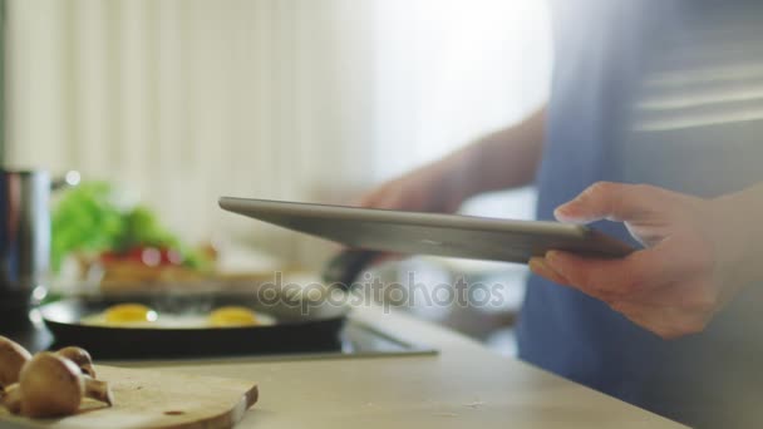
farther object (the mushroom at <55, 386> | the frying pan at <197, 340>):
frying pan
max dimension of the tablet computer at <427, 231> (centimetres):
26.6
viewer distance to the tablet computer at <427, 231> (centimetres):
82.4
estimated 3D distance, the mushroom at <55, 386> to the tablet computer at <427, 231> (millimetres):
252
